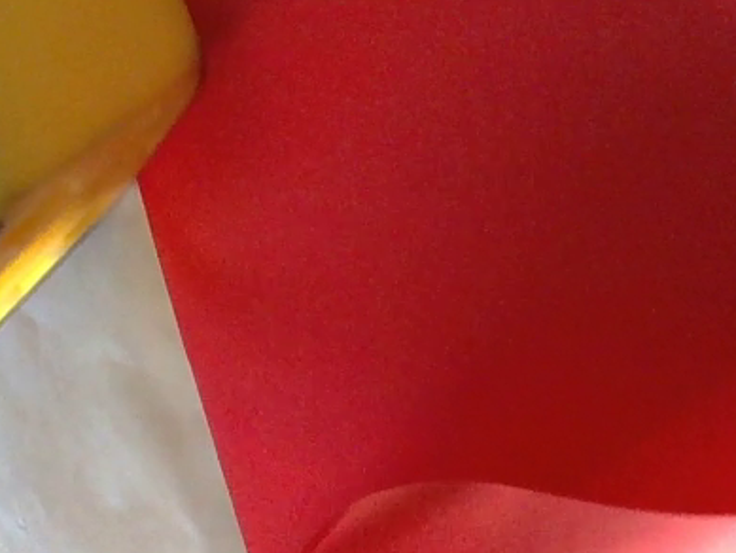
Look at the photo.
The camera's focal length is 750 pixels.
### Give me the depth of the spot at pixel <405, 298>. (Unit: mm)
93 mm

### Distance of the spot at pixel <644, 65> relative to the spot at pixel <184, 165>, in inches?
2.6 in

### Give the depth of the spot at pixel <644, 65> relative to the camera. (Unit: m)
0.070 m

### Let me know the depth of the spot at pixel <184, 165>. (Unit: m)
0.110 m

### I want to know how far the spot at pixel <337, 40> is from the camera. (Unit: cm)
8.8 cm

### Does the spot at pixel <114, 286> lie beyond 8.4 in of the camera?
no

